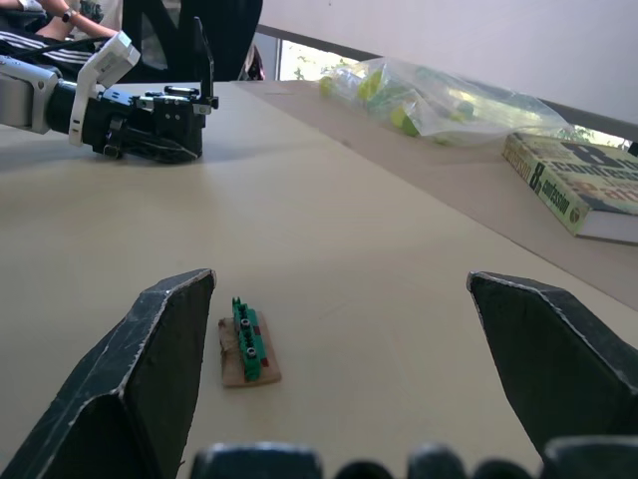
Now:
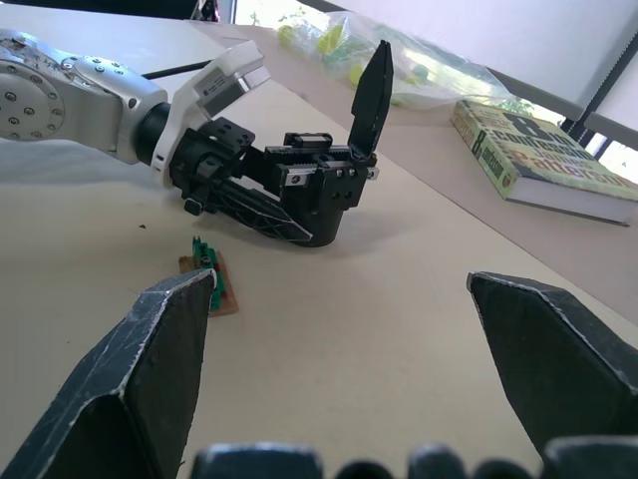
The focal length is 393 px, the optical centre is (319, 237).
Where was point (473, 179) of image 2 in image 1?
[534, 215]
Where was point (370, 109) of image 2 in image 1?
moved
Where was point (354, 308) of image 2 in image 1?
[411, 373]
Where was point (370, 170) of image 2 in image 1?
moved
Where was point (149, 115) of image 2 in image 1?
moved
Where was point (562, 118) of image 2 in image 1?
[625, 141]
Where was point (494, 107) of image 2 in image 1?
[550, 137]
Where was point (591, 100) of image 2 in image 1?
out of view
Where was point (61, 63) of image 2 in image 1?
moved
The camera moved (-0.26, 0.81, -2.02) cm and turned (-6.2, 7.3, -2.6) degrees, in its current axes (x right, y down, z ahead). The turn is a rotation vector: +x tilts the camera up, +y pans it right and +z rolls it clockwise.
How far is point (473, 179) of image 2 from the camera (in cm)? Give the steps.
Same point in image 1: (534, 215)
Lens distortion: small
With the camera's turn undone = (534, 215) rotated by (6.2, -7.3, 2.6) degrees = (476, 183)
Shift in y = 183 − 179 = 4 px, too small to triangulate
Depth ≈ 47.3 cm
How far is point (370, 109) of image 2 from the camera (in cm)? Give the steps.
Same point in image 1: it moved, so can't triangulate
Depth ≈ 25.2 cm
